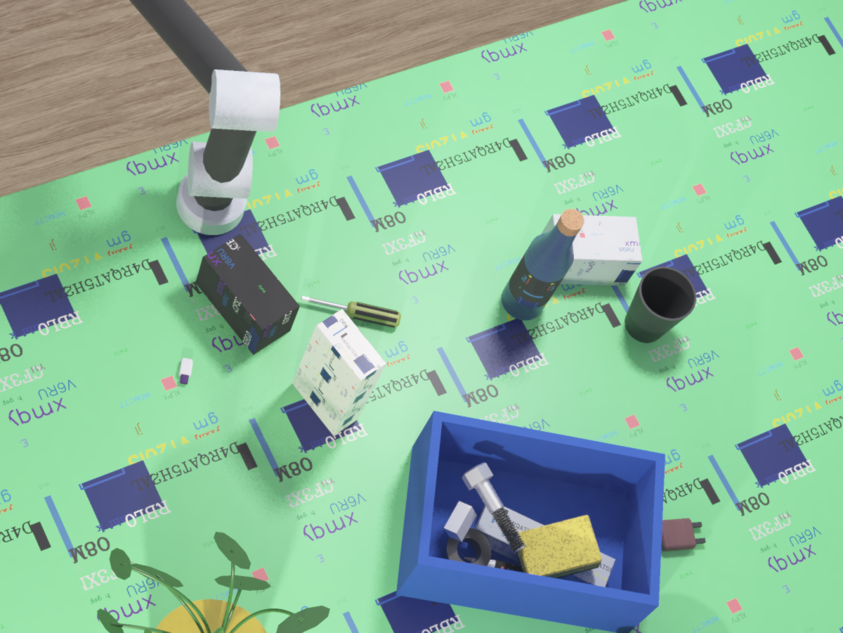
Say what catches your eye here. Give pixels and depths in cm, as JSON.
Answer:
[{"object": "block", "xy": [460, 521], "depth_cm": 237.8}, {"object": "cup", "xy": [659, 304], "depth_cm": 264.2}]

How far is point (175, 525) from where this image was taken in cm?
237.3

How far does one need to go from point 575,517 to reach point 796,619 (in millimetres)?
316

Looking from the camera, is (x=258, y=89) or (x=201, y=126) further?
(x=201, y=126)

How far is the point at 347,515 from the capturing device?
242.9 centimetres

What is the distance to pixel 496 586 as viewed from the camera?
2338mm

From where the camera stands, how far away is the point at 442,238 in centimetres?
263.6

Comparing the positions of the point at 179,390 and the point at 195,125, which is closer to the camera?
the point at 179,390

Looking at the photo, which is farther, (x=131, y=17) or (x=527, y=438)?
(x=131, y=17)

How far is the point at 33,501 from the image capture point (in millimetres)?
2345

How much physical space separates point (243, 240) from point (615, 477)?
1.849 feet

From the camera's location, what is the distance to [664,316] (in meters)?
2.646

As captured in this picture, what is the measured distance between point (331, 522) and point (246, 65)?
1.299 m

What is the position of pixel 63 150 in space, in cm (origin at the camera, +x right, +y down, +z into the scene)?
(-61.5, -28.5, 333.2)

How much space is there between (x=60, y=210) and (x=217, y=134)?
0.292 meters

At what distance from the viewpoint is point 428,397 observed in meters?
2.526

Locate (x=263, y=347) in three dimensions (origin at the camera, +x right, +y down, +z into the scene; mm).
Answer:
(-204, 39, 2495)

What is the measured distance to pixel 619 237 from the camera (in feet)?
8.565
